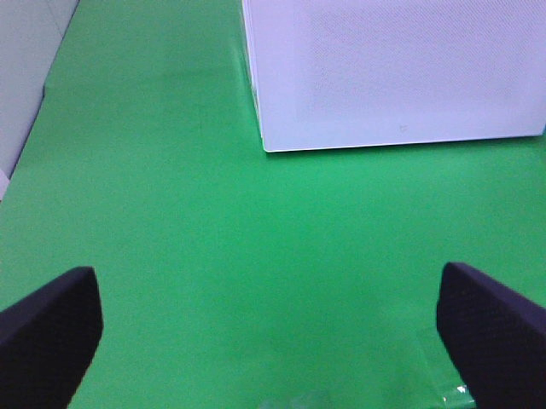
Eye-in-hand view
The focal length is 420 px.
- Is the white microwave at <350, 72> on the gripper's right or left side?
= right
- The white microwave at <350, 72>: how far above or below the gripper axis, as the wrist camera sees it, in millimetres? Digits only. Positive means down.
= -23
- How much farther forward along the approach axis is the white microwave at <350, 72> than the fingertips, in millimetres? Digits only.
= 385
